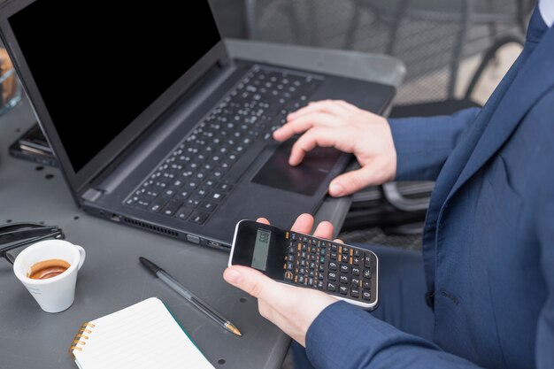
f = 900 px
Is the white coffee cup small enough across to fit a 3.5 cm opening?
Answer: nope
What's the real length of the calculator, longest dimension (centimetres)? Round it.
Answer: 15 cm
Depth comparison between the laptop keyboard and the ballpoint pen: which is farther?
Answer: the laptop keyboard
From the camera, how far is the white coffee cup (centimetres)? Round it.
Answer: 87 cm
